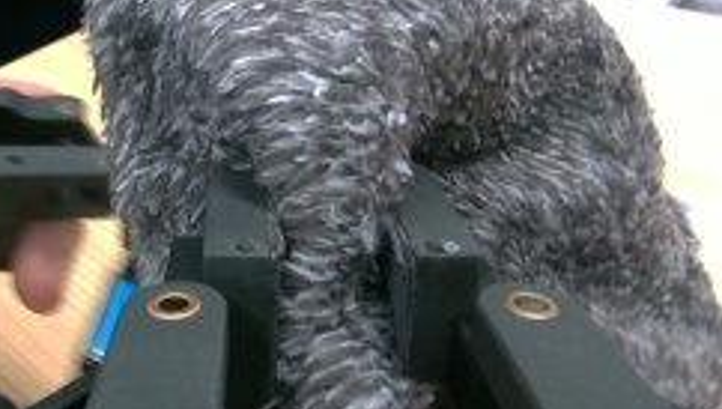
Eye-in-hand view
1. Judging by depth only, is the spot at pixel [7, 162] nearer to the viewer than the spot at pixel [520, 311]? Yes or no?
no
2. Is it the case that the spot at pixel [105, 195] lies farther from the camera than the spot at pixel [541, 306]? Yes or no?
yes
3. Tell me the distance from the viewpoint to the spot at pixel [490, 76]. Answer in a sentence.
The z-distance from the camera to the spot at pixel [490, 76] is 3.9 in.
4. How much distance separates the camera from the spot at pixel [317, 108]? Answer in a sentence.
Looking through the camera, the spot at pixel [317, 108] is about 3.2 in away.
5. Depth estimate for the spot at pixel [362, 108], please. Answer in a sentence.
The spot at pixel [362, 108] has a depth from the camera of 3.3 in.
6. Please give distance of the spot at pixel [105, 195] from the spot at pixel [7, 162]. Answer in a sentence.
The spot at pixel [7, 162] lies at a distance from the spot at pixel [105, 195] of about 1.0 in.
